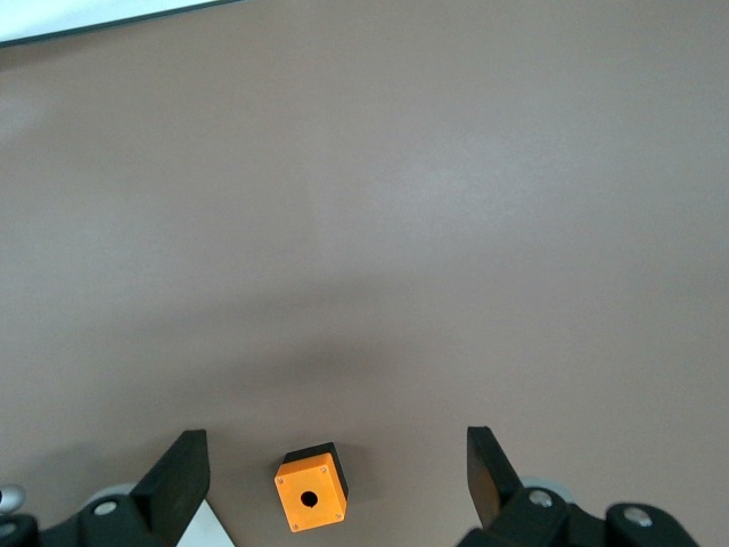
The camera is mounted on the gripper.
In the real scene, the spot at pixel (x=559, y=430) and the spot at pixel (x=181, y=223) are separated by 58.5 centimeters, point to point.
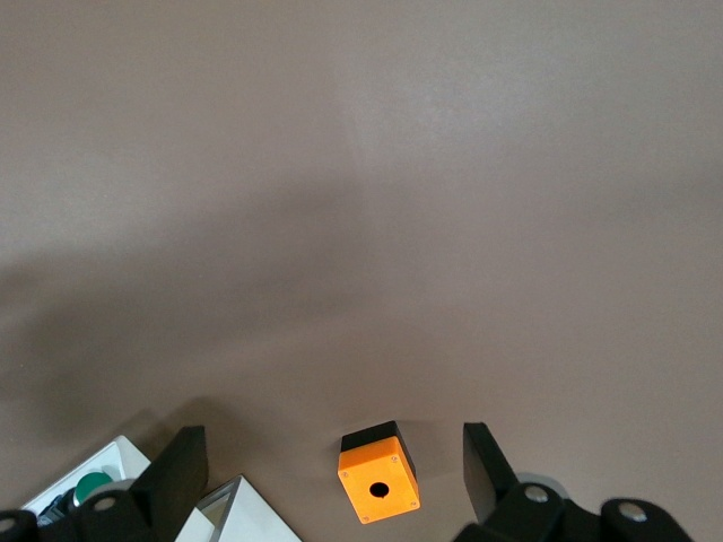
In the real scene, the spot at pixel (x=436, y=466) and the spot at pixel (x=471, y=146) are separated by 38.5 centimeters, point to point.
